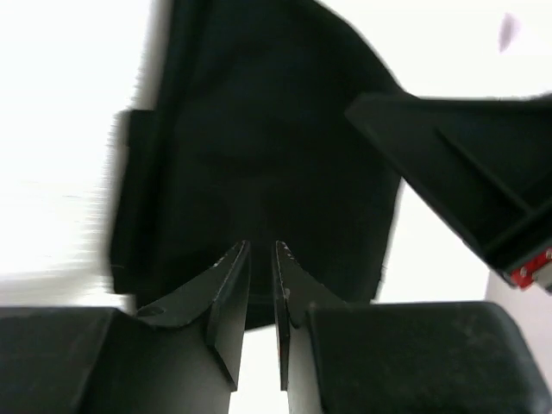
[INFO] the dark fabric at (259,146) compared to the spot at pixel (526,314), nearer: The dark fabric at (259,146)
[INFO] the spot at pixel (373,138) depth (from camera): 0.143 m
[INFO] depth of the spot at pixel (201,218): 0.164 m
